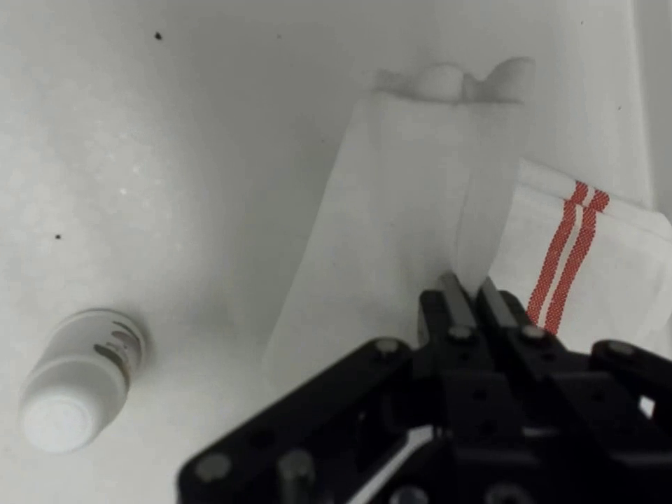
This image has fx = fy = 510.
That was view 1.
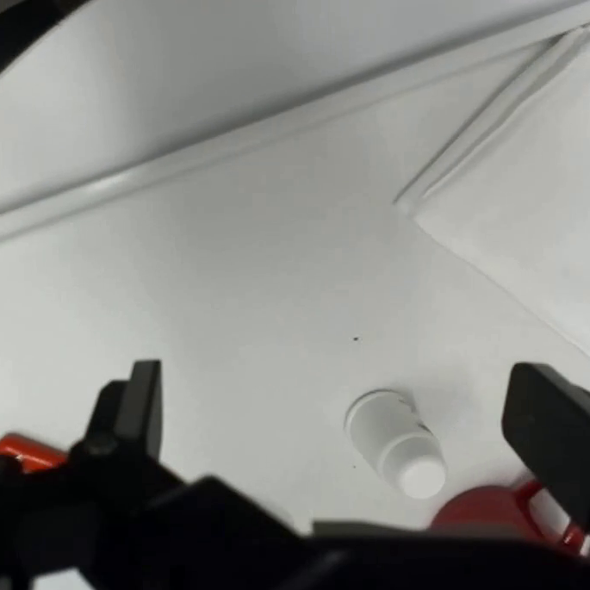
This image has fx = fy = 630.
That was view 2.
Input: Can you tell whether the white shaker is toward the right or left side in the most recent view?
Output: right
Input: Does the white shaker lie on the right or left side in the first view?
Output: left
